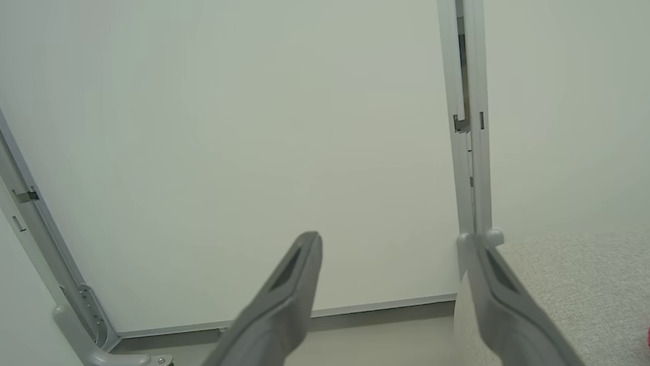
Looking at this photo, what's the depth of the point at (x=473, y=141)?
72.5cm
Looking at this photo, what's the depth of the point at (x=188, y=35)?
76.4cm
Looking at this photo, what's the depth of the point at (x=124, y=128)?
84.6cm
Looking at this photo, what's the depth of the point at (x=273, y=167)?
81.6cm
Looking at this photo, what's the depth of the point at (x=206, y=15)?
74.7cm
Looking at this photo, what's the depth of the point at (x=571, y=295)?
33.6cm
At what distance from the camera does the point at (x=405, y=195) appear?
78.0cm
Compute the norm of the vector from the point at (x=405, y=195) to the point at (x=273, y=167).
29.4cm
